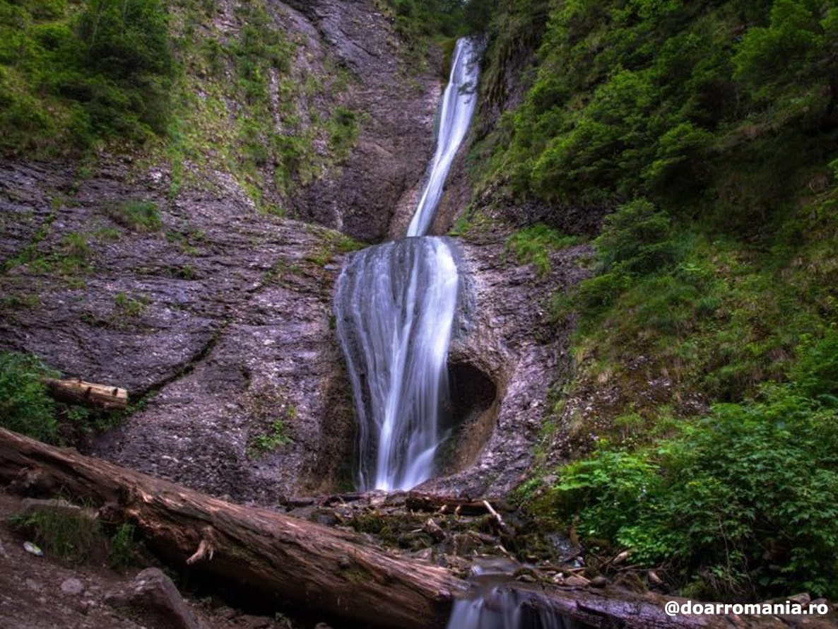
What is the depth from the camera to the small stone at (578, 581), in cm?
518.0
